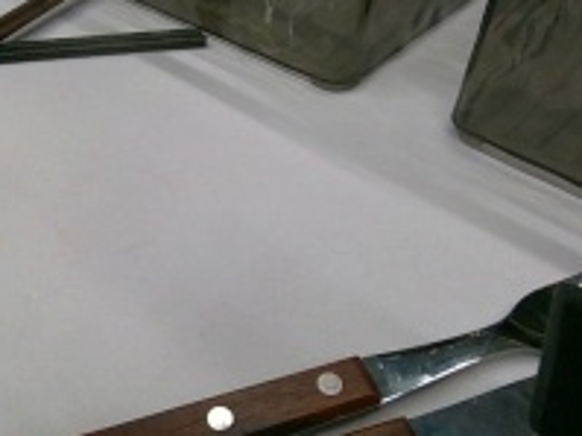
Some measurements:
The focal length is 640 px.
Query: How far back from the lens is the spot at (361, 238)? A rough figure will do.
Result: The camera sees the spot at (361, 238) at a depth of 19 cm.
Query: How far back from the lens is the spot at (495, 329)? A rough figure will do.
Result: The camera sees the spot at (495, 329) at a depth of 17 cm.
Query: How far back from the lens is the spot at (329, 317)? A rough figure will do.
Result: The camera sees the spot at (329, 317) at a depth of 17 cm.
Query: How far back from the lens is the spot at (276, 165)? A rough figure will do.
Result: The camera sees the spot at (276, 165) at a depth of 21 cm.
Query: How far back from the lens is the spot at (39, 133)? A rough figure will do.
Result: The camera sees the spot at (39, 133) at a depth of 22 cm.
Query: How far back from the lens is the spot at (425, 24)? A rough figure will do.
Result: The camera sees the spot at (425, 24) at a depth of 27 cm.
